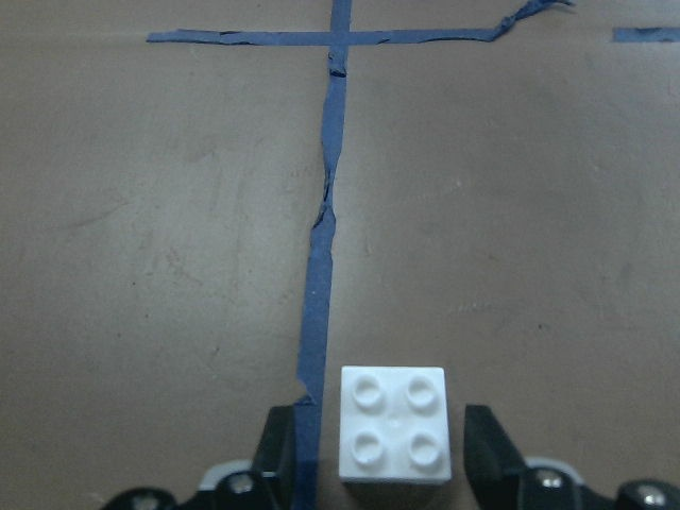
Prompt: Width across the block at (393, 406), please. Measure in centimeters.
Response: 3.1

